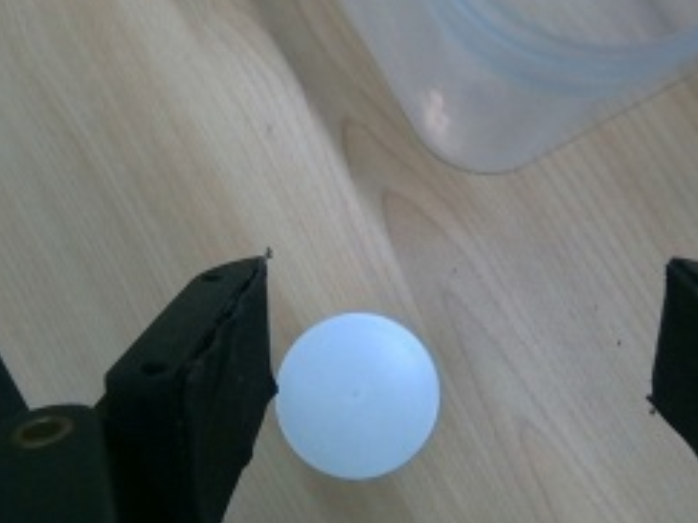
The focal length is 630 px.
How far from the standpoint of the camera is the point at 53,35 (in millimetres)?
219

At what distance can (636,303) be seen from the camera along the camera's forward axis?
206 millimetres

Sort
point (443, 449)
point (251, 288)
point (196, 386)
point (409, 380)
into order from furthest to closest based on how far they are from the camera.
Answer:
point (443, 449)
point (409, 380)
point (251, 288)
point (196, 386)

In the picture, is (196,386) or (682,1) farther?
(682,1)

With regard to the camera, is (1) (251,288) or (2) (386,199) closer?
(1) (251,288)

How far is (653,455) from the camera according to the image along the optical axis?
201mm

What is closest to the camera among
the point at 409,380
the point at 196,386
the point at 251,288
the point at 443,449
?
the point at 196,386

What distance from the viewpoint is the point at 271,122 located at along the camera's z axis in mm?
214

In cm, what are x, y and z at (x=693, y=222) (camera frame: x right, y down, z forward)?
(12.1, -1.4, 20.8)

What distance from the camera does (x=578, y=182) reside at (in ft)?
0.690

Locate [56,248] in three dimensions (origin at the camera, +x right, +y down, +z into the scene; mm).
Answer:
(-94, -4, 212)

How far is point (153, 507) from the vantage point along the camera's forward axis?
7.4 centimetres

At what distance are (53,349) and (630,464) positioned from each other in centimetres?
19.2

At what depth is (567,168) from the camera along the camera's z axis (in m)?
0.211

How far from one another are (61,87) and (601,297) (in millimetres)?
195

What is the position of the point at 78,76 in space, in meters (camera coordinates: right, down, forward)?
(-0.089, -0.062, 0.217)

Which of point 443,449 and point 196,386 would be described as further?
point 443,449

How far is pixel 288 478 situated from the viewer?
202 millimetres

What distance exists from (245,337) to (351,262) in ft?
0.396

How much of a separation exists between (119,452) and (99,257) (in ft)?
0.496

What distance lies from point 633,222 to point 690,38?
10.4cm

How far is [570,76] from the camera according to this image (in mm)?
114
